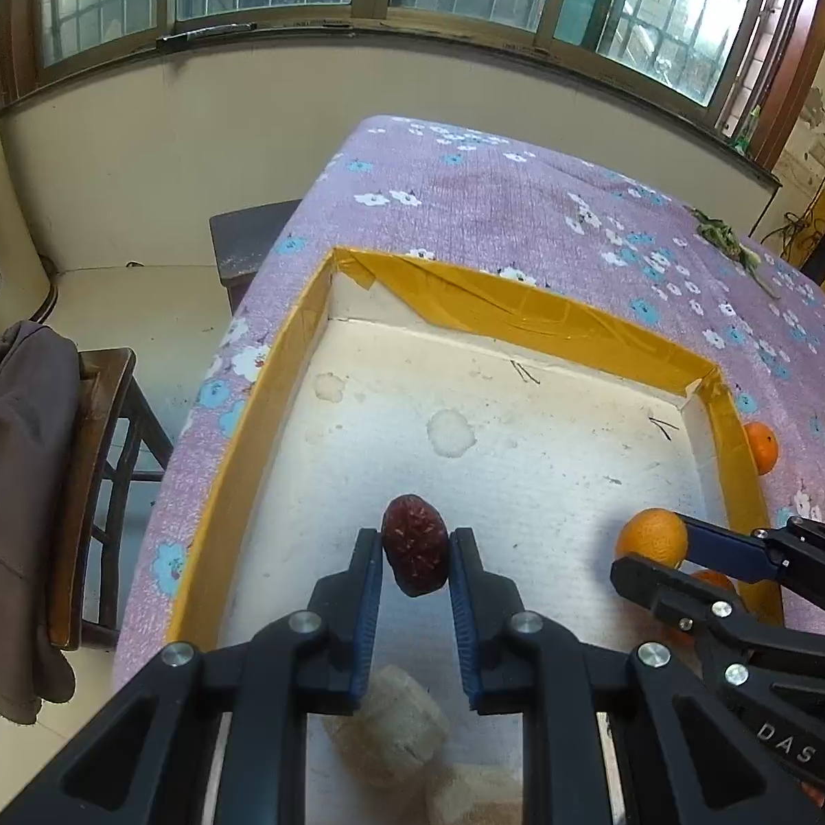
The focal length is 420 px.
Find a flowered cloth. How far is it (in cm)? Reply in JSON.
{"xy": [557, 191], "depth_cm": 34.9}
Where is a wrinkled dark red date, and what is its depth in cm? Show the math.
Pixel: (413, 544)
Edge pixels: (400, 495), (433, 592)
Apparent size = √((433 − 400)² + (592 − 495)²) = 102 px
True size ≈ 3.1 cm
Distance = focal length × true size ÷ apparent size = 420 × 3.1 ÷ 102 = 12.8 cm
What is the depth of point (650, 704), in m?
0.05
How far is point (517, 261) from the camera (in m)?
0.29
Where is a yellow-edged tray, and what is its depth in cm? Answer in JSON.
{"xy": [529, 314], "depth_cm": 20.1}
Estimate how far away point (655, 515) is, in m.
0.14
